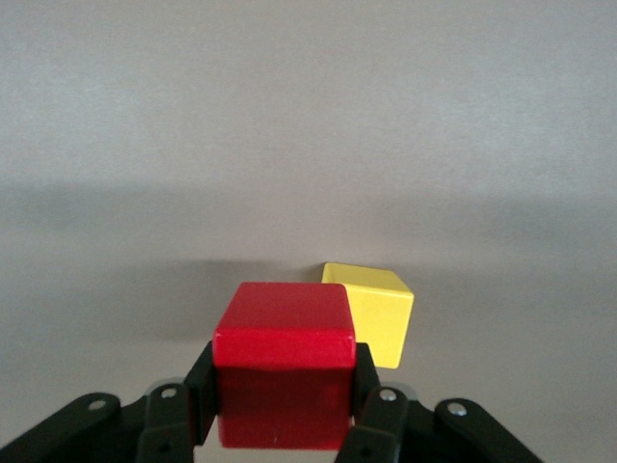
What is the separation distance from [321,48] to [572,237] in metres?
0.223

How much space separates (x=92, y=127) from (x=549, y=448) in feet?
1.379

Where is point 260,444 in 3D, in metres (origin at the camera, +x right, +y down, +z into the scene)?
(-0.019, 0.079, 0.141)

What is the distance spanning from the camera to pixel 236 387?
0.138 metres

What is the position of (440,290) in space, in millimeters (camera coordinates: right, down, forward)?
(94, 40, 274)

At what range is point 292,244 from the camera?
0.264 m

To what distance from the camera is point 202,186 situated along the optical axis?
255 mm

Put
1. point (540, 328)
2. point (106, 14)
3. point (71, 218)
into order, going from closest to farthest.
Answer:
point (106, 14) → point (71, 218) → point (540, 328)

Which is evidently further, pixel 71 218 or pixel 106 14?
pixel 71 218

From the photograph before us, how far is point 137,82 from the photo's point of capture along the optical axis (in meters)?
0.242

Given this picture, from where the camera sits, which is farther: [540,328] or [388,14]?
[540,328]

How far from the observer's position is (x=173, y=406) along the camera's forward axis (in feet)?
0.355

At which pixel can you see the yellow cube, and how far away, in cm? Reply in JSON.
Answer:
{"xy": [371, 312], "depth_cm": 22.3}

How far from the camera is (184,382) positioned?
0.124 meters

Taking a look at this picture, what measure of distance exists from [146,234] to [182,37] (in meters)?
0.133

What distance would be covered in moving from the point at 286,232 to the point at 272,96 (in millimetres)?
92

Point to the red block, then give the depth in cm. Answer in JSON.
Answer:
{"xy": [281, 371], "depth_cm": 13.7}

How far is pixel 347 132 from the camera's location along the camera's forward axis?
25.2 centimetres

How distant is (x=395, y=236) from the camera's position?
0.871 feet
